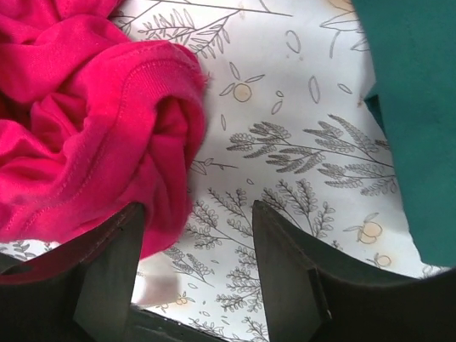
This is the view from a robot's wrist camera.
1. How far must I translate sideways so my jaws align with the dark green garment seen at (413, 4)? Roughly is fine.
Right: 3 inches.
2. How far must I translate sideways so my jaws align with the red garment seen at (65, 122)? Roughly is fine.
Left: 2 inches.
3. Determine if the end effector, advanced 2 inches along its pointing direction, would still be short of the red garment seen at (65, 122).
Nope.
